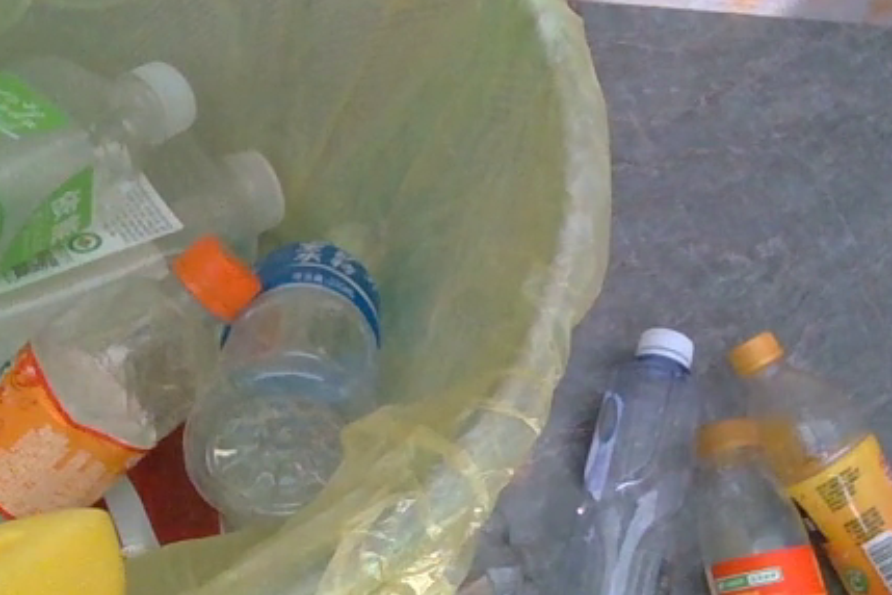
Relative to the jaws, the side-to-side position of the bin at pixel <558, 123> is 1.0 cm to the right.
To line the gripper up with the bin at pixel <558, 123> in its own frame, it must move 0.4 cm up.
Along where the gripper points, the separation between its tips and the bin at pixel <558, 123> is 13.3 cm.
